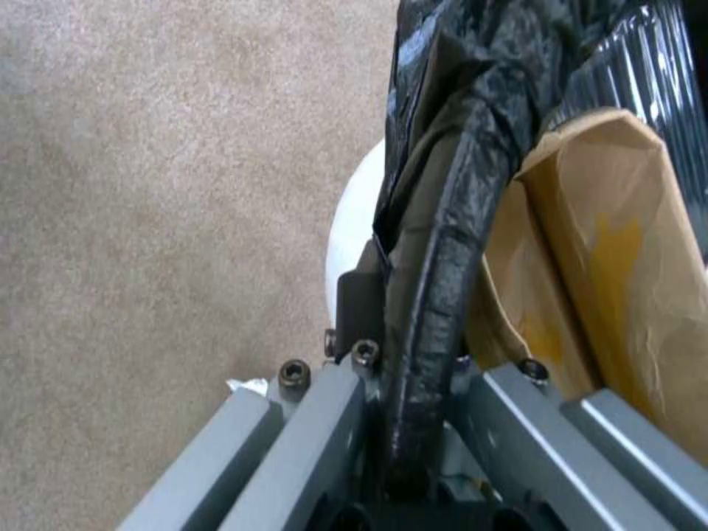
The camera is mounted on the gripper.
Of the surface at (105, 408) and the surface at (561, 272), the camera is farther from the surface at (105, 408).
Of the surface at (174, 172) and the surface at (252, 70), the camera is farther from the surface at (252, 70).
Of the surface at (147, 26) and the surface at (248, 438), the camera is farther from the surface at (147, 26).
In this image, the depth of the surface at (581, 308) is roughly 141 mm.
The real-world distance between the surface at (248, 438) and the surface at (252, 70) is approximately 562 mm.
